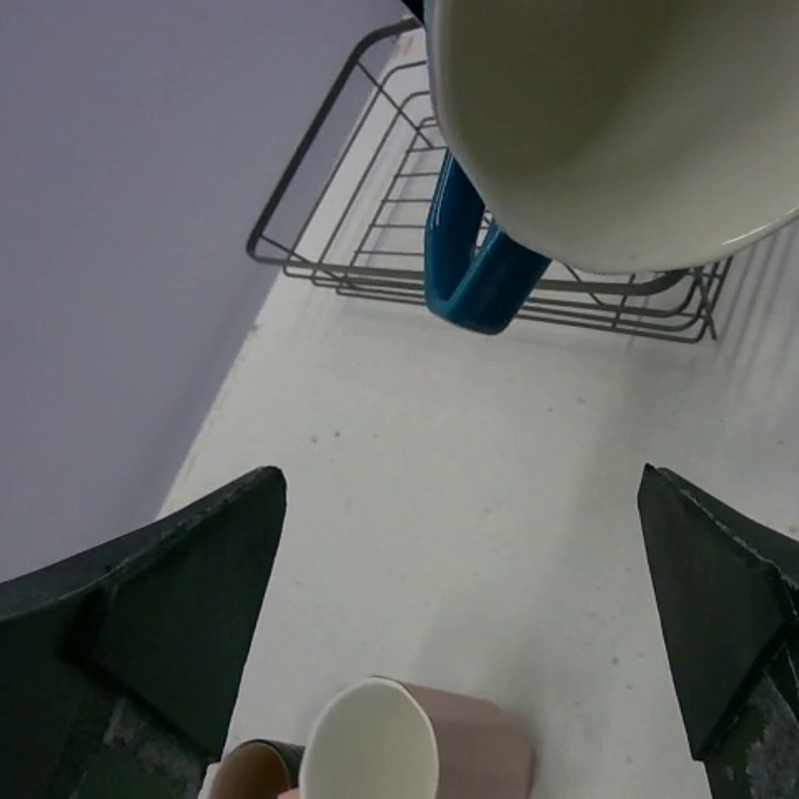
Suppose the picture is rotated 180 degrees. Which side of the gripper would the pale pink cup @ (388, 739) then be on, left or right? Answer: right
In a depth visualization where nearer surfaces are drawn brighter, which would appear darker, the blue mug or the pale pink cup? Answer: the pale pink cup
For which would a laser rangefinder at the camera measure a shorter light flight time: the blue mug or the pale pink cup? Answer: the blue mug
